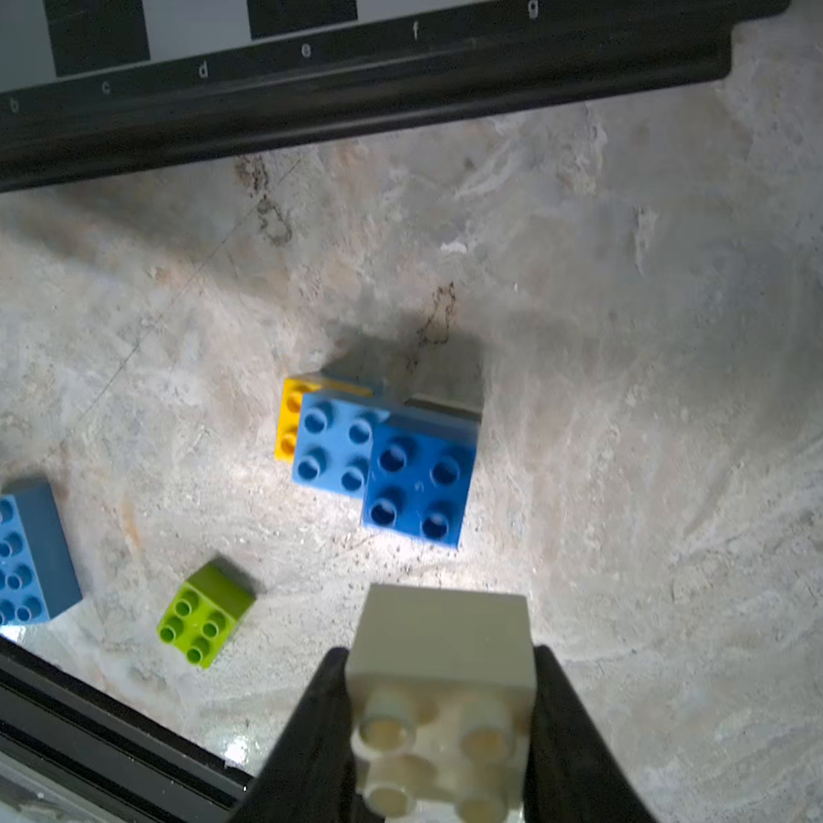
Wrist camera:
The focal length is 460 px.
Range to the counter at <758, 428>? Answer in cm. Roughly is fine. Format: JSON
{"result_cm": 21}

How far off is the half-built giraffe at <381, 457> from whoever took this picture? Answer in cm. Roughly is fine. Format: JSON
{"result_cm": 15}

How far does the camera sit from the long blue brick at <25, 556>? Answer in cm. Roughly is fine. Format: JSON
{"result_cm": 23}

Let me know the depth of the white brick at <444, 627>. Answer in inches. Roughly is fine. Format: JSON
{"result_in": 3}

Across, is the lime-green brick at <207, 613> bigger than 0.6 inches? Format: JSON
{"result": true}

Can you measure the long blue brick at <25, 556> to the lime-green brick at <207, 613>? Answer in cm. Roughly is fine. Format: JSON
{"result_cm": 10}

